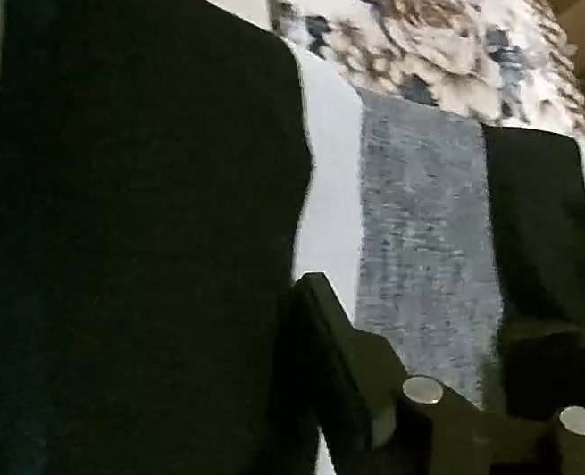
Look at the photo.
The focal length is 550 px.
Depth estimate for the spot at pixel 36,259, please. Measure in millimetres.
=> 100 millimetres
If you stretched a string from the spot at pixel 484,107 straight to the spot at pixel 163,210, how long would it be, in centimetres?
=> 49.4 centimetres
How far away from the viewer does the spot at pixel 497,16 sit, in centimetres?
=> 63.4 centimetres
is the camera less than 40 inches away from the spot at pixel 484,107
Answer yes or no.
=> yes
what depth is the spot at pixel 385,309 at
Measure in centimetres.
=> 16.3 centimetres
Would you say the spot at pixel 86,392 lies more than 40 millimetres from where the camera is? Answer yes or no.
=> yes
